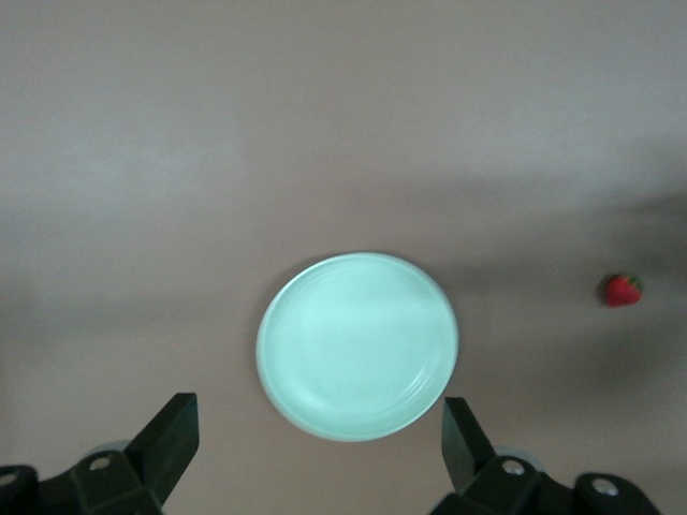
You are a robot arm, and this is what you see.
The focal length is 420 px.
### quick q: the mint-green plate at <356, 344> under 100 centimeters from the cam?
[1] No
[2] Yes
2

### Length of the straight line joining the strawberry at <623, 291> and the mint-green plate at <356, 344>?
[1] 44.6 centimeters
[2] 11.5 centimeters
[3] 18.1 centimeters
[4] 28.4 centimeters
4

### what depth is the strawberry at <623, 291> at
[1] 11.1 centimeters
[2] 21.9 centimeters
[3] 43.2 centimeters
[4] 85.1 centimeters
3

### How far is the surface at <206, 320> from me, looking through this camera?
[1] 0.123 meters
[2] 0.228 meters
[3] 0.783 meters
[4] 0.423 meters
4

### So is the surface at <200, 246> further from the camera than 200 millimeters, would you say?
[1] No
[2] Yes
2

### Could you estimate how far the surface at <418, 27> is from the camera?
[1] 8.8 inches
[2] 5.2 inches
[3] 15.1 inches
3

